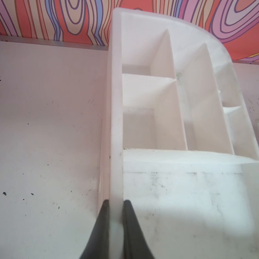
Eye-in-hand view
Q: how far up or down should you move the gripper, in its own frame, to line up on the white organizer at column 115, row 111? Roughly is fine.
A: You need 5 cm up.
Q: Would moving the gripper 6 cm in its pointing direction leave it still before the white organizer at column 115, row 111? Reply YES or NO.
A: NO.
